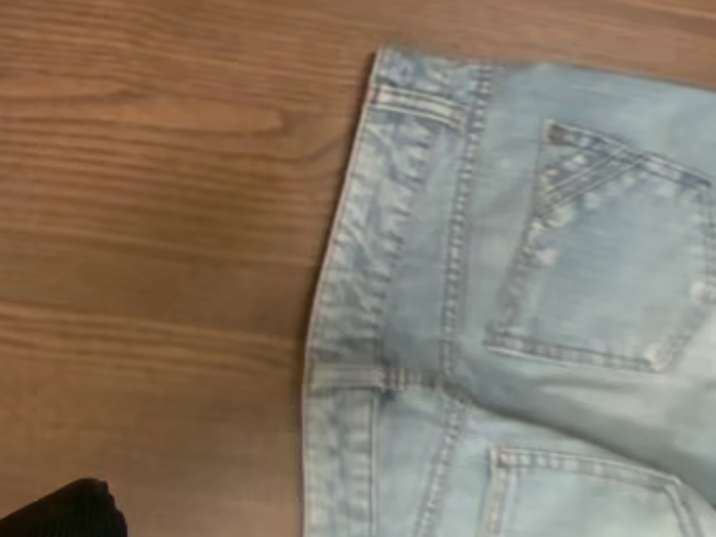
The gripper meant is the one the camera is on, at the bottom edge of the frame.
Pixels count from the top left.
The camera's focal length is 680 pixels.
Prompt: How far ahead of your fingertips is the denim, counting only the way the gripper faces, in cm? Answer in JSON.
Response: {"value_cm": 28.4}

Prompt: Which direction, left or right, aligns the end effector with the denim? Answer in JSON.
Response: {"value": "right"}

